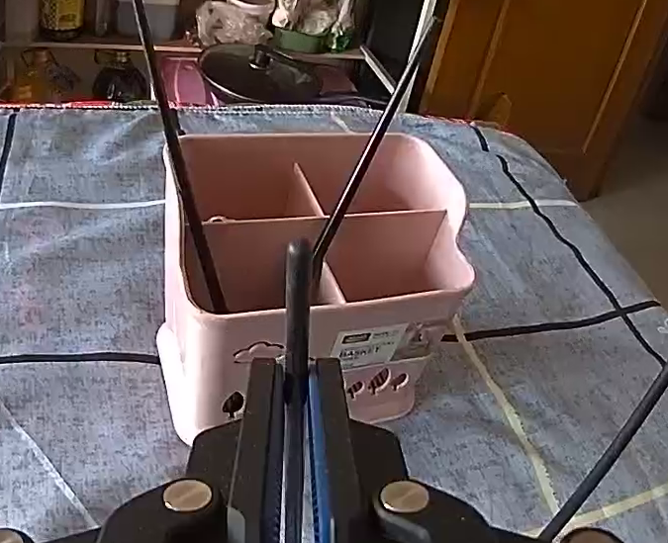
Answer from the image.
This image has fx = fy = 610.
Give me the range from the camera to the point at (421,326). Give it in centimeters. 31.2
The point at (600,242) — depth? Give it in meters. 0.558
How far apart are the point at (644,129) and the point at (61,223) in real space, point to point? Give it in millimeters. 3120
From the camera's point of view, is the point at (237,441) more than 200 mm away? nope
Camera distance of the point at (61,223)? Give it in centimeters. 42.5
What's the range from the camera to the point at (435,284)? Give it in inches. 13.4
